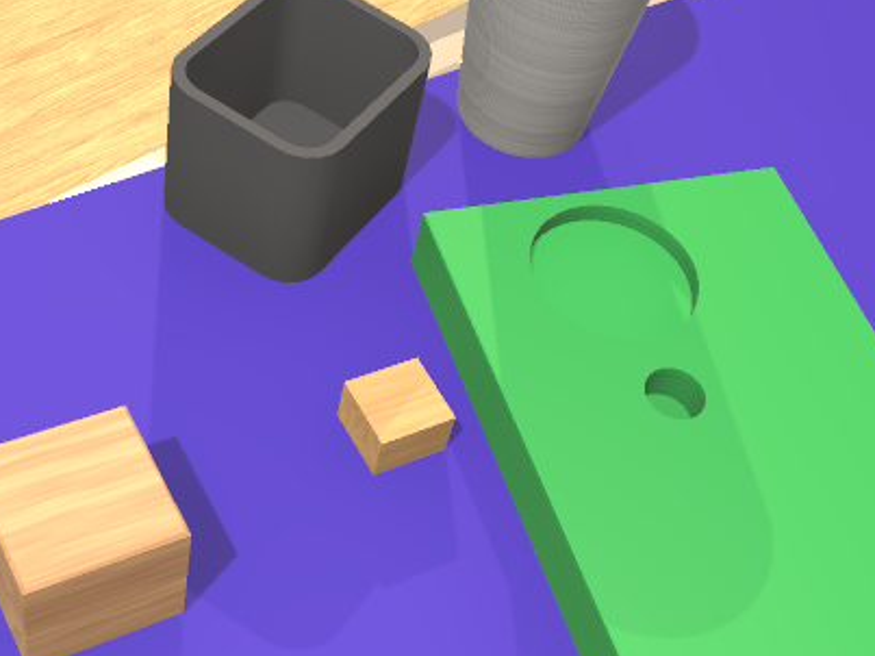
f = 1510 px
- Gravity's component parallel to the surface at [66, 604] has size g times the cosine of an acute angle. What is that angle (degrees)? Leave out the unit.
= 0
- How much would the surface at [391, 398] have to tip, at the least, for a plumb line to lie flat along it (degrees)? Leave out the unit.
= 90
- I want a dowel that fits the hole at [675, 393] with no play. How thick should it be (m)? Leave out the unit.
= 0.018
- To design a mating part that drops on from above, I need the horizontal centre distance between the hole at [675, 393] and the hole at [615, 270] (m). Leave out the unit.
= 0.047
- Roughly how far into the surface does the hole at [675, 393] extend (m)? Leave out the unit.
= 0.013
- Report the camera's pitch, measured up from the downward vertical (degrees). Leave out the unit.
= 40
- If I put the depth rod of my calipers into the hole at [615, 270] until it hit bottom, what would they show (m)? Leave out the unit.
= 0.007
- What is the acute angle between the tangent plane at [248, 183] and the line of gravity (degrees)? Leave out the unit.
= 0
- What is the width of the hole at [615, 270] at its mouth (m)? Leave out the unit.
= 0.053
